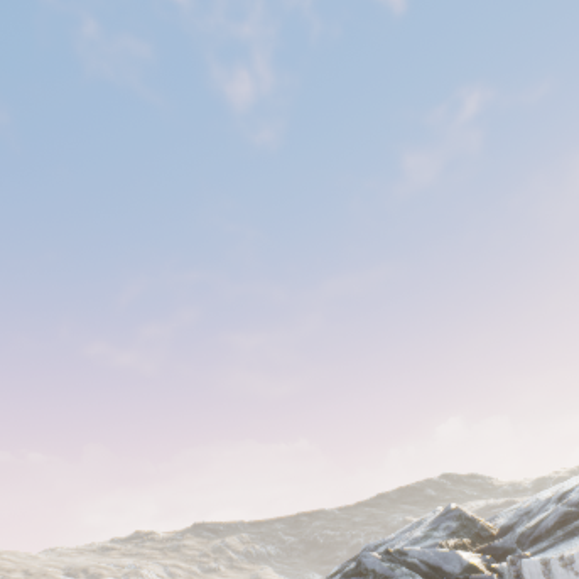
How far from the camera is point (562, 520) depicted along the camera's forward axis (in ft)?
77.9

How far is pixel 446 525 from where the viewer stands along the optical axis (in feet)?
84.9

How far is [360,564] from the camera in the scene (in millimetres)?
21145

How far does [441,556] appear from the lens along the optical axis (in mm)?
20021

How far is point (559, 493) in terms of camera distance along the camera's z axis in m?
26.6

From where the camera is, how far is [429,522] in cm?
2647
